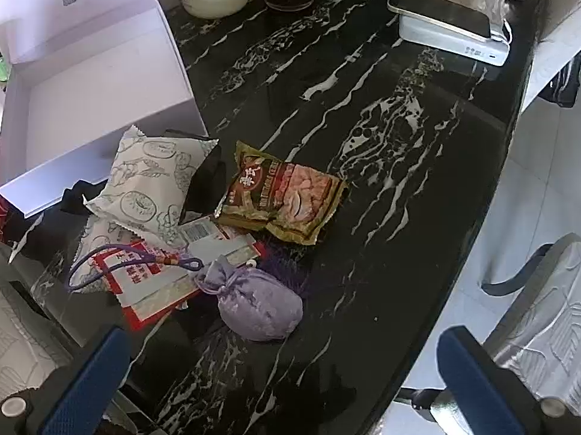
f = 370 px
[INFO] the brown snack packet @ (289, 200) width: 9 cm
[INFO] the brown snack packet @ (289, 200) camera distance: 32 cm
